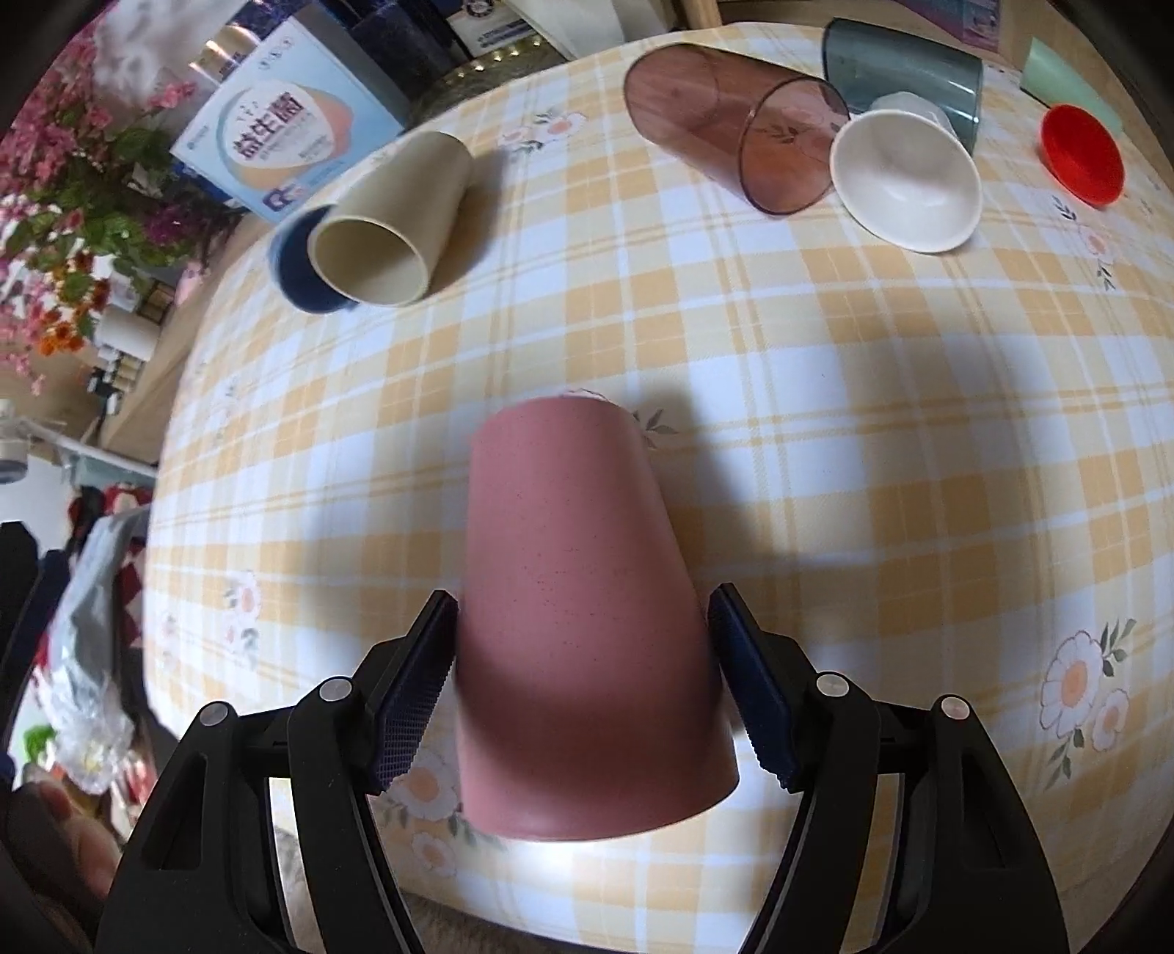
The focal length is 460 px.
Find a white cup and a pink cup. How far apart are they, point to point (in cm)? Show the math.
White cup: at (907, 180), depth ≈ 12.2 cm
Pink cup: at (593, 726), depth ≈ 7.8 cm
Offset in the image plane ≈ 22.5 cm
Depth offset = 12.2 - 7.8 = 4.4 cm
Total distance = sqrt(offset in the image plane^2 + depth offset^2) = sqrt(22.5^2 + 4.4^2) = 22.9 cm
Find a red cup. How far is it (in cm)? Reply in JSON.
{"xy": [748, 117], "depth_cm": 12.0}
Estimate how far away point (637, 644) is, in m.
0.086
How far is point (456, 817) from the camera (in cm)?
15.2
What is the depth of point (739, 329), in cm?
16.1
